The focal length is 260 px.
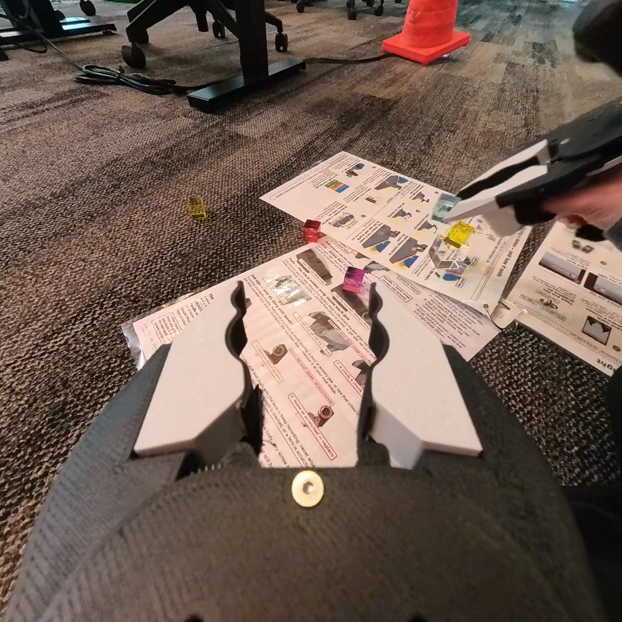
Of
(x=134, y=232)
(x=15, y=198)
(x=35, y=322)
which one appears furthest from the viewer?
(x=15, y=198)

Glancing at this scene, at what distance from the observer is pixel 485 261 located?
0.42m

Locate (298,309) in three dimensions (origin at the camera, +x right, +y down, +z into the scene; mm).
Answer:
(-17, -2, 352)

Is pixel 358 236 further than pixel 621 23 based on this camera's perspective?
Yes

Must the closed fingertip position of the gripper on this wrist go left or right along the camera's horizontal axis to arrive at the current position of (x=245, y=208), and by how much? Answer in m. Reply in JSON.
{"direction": "left", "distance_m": 0.121}

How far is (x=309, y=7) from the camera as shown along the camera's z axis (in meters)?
2.15

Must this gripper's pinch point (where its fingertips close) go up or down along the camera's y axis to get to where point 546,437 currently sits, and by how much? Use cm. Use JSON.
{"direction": "down", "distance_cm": 14.6}

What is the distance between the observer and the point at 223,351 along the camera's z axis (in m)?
0.09

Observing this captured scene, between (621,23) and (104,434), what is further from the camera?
(621,23)

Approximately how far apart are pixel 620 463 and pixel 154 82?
48.37 inches

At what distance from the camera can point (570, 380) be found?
0.31 m

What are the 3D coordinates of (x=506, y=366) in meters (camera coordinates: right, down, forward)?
(0.236, 0.068, 0.315)

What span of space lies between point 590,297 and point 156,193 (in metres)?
0.74

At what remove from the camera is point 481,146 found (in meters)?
0.69

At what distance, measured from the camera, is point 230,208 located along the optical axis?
47.8 cm

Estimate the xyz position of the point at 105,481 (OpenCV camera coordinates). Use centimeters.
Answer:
(-4.3, 3.6, 5.4)

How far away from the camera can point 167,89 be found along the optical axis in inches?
31.35

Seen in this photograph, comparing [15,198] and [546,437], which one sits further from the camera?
[15,198]

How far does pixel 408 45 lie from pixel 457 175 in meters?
1.14

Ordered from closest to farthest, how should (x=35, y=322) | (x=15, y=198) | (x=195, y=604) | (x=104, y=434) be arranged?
(x=195, y=604)
(x=104, y=434)
(x=35, y=322)
(x=15, y=198)

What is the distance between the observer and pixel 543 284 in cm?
39.6

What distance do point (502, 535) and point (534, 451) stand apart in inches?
1.01

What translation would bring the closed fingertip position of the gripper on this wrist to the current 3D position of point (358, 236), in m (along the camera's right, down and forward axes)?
(0.081, -0.112, 0.294)

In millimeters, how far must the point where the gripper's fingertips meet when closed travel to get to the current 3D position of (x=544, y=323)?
377

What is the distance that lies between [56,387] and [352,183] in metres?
0.57

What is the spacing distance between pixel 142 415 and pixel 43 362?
1.124 ft

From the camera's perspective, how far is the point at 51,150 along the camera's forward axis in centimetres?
56.8
